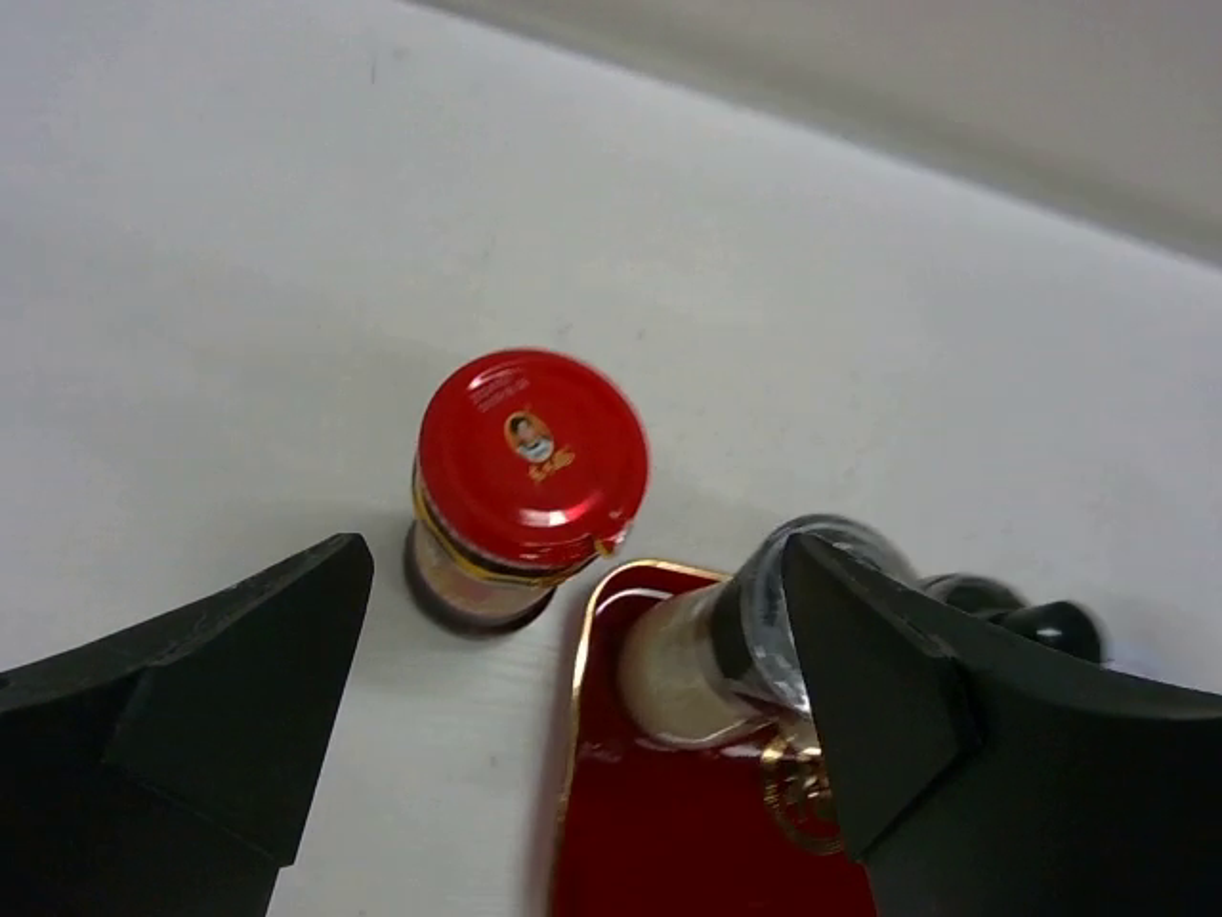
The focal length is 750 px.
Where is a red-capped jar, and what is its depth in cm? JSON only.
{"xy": [531, 453], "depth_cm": 20.5}
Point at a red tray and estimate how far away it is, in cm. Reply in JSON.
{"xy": [715, 831], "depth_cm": 31.1}
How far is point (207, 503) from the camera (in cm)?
30.7
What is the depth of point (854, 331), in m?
0.444
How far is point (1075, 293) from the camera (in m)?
0.517
